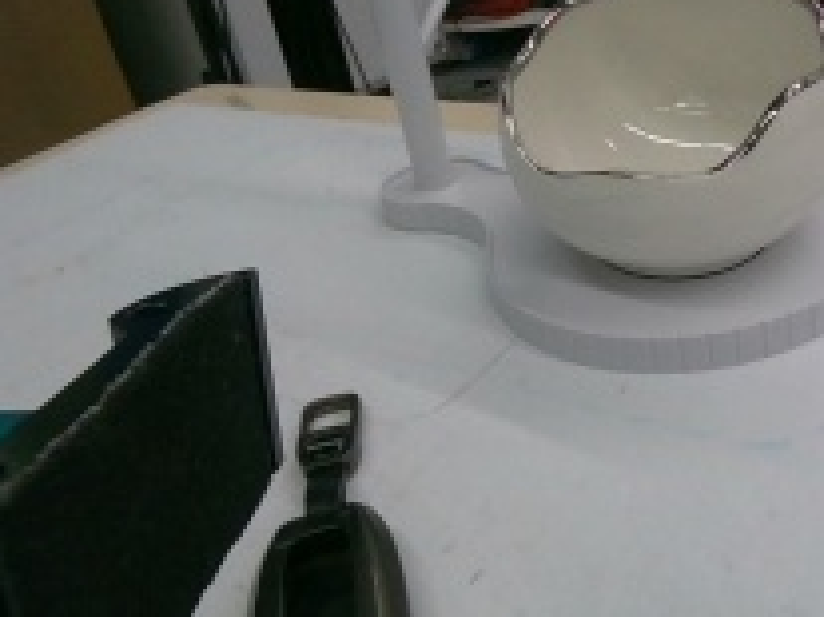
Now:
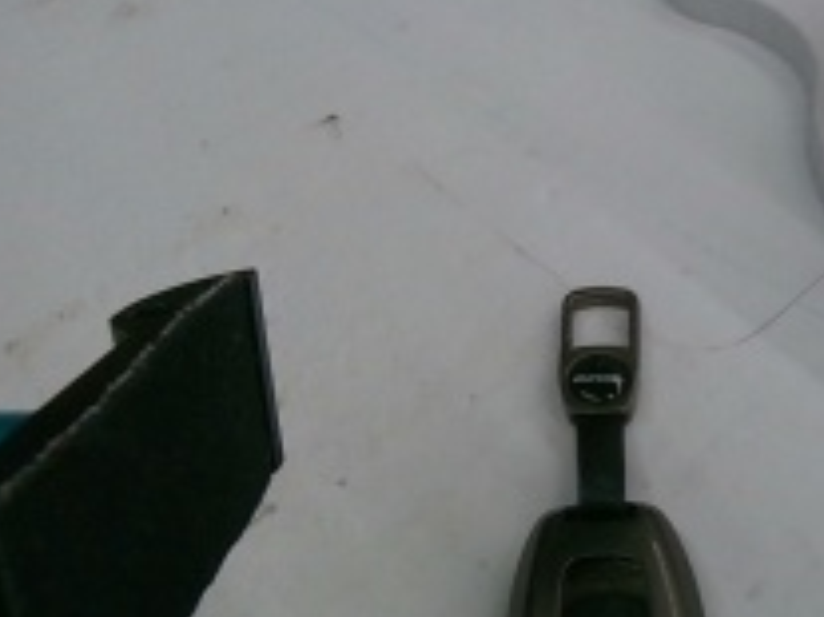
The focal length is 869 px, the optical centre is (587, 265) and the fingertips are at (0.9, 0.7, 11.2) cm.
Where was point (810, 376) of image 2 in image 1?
[489, 415]
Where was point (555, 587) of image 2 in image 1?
[280, 560]
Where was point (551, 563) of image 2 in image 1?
[279, 548]
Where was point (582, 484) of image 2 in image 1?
[308, 506]
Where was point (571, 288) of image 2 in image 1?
[309, 401]
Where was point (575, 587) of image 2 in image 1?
[298, 564]
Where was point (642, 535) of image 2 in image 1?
[349, 515]
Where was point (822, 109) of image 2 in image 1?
[490, 256]
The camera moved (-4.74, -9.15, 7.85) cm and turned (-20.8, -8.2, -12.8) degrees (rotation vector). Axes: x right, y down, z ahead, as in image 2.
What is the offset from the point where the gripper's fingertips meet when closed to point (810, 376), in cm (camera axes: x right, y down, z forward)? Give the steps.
Same point in image 1: (489, 415)
Lens distortion: small
Corrected for the turn = (489, 415) rotated by (20.8, 8.2, 12.8) degrees = (619, 87)
Shift in y = 87 - 376 = -289 px
Pixels from centre = 87 - 265 = -178 px
Depth = (focal length * move down - pixels from centre * move ahead) / shift = (869 * (-9.15) - (-178) * 7.85) / (-289) = (-7951.35 - (-1397.3)) / (-289) = -6554.05 / (-289) = 22.7 cm
Right of the camera = (x - centre x) * depth / focal length = (810 - 587) * 22.7 / 869 = 5.8 cm
Down from the camera = (y - centre y) * depth / focal length = (376 - 265) * 22.7 / 869 = 2.9 cm
From the fingertips = (right, down, depth) - fingertips = (5.8, 2.9, 22.7) - (0.9, 0.7, 11.2) = (4.9, 2.2, 11.5) cm
Between the fingers? no
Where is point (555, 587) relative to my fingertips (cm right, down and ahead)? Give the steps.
Same point in image 1: (280, 560)
Lens distortion: small
Corrected for the turn = (280, 560) rotated by (20.8, 8.2, 12.8) degrees = (405, 176)
Shift in y = 176 - 587 = -411 px
Pixels from centre = 176 - 265 = -89 px
Depth = (focal length * move down - pixels from centre * move ahead) / shift = (869 * (-9.15) - (-89) * 7.85) / (-411) = (-7951.35 - (-698.65)) / (-411) = -7252.7 / (-411) = 17.6 cm
Right of the camera = (x - centre x) * depth / focal length = (555 - 587) * 17.6 / 869 = -0.6 cm
Down from the camera = (y - centre y) * depth / focal length = (587 - 265) * 17.6 / 869 = 6.5 cm
From the fingertips = (right, down, depth) - fingertips = (-0.6, 6.5, 17.6) - (0.9, 0.7, 11.2) = (-1.5, 5.8, 6.4) cm
Between the fingers? no
